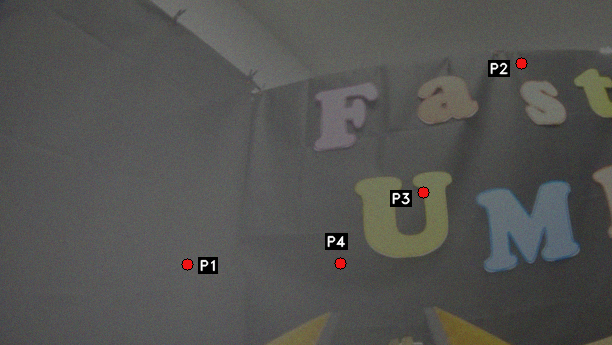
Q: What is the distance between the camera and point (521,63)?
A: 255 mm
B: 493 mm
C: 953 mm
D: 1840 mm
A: C
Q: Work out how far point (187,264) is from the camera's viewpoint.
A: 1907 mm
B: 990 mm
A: B
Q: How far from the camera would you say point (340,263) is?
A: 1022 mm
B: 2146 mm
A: A
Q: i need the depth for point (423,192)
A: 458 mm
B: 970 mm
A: B
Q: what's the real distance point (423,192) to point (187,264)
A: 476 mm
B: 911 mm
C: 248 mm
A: B
